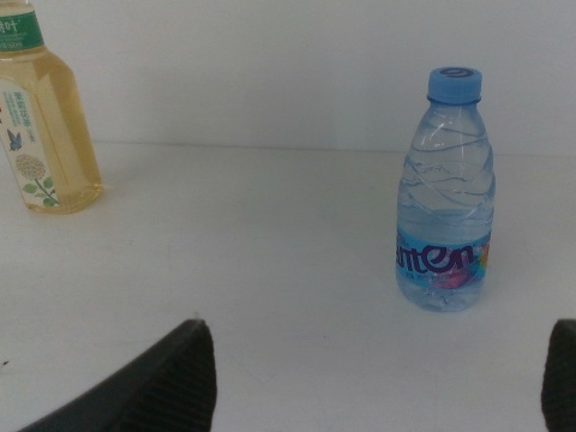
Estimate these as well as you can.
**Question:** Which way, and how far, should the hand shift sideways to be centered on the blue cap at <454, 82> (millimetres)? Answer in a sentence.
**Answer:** Relative to the jaws, the side-to-side position of the blue cap at <454, 82> is 53 mm to the right.

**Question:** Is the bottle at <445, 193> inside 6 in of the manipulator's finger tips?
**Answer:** No.

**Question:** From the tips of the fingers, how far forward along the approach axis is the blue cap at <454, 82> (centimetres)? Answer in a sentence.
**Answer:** The forward distance from the fingertips along the approach axis to the blue cap at <454, 82> is 22.1 cm.

